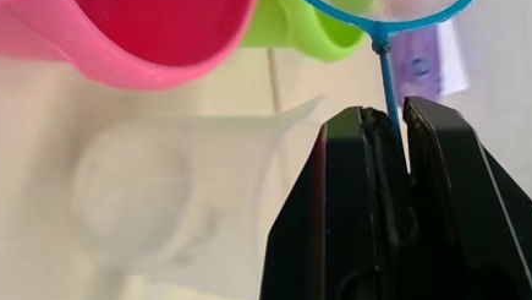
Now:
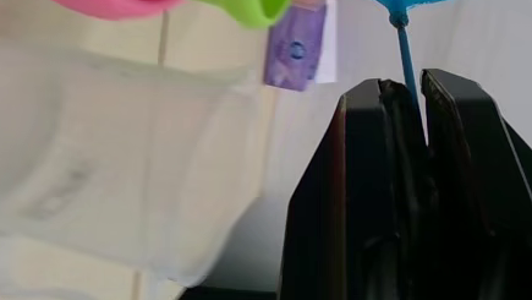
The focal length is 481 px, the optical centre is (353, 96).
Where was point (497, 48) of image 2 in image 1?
out of view
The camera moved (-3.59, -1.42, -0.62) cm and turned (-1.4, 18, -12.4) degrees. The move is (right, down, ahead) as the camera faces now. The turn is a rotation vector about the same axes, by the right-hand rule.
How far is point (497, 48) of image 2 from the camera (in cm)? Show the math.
In image 1: out of view, so can't triangulate
Depth by eye: about 69.3 cm
